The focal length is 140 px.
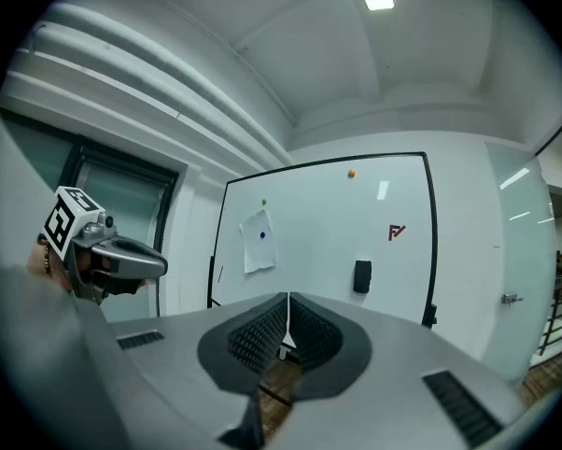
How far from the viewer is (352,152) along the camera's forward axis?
51.54 inches

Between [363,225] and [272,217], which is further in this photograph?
[272,217]

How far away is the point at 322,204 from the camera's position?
58.9cm

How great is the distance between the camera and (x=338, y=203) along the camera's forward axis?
550mm

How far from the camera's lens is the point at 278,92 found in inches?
61.03

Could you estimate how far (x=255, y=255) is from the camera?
0.74 metres

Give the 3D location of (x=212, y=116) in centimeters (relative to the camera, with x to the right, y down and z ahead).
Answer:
(-45.9, -71.0, 74.0)

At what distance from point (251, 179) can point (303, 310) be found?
901 millimetres

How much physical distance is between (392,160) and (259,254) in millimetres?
753

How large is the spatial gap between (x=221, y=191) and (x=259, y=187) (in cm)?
53.8

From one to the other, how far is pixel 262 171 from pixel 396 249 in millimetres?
1311

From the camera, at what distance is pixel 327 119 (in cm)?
162.5

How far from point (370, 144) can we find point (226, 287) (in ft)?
6.04

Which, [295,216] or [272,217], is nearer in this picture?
[295,216]

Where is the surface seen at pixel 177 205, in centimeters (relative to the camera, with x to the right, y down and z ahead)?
(-75.5, -13.6, 90.5)

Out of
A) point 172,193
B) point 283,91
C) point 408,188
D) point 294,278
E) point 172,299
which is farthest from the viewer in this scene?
point 283,91

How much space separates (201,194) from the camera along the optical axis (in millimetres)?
1052

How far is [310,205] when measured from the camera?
0.62m

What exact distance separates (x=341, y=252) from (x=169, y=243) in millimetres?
1089

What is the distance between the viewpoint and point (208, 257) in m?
1.10

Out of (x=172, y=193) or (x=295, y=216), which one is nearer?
(x=295, y=216)

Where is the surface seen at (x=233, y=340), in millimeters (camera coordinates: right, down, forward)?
(-22, 52, 52)

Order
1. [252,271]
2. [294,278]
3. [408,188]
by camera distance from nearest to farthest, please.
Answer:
1. [408,188]
2. [294,278]
3. [252,271]
